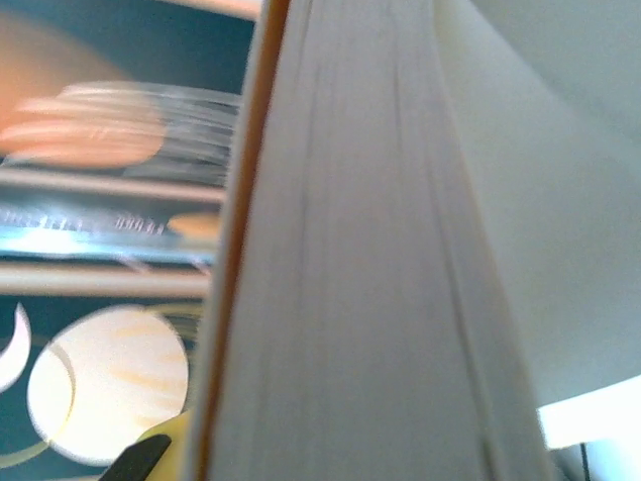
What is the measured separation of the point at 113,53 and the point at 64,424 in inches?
25.64

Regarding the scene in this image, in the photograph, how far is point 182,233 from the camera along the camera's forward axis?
2.431 ft

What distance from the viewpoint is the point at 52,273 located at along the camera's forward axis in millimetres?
699

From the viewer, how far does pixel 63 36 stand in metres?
0.253

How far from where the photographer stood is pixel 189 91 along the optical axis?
31.0 cm

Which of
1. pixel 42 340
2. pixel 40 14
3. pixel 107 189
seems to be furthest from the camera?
pixel 42 340

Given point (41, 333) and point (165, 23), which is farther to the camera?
point (41, 333)

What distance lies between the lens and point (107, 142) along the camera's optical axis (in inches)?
15.39

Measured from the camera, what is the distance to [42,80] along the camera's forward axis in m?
0.295

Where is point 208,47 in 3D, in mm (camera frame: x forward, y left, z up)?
(263, 74, 127)

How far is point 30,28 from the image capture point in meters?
0.247

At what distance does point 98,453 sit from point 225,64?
0.690 meters

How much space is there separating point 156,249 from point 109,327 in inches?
6.39

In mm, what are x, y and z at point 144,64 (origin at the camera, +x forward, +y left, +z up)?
(279, 123, 124)

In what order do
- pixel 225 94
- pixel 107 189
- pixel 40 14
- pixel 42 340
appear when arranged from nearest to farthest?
pixel 40 14 → pixel 225 94 → pixel 107 189 → pixel 42 340

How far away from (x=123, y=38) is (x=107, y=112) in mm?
102

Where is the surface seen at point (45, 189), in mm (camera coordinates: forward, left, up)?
(509, 353, 66)

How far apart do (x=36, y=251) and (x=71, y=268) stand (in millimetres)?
60

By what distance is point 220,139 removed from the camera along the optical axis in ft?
1.271

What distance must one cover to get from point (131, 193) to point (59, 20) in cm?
31.3

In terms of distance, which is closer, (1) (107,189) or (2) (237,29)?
(2) (237,29)

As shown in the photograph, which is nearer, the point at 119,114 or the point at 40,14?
the point at 40,14

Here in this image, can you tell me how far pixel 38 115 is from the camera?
341 millimetres
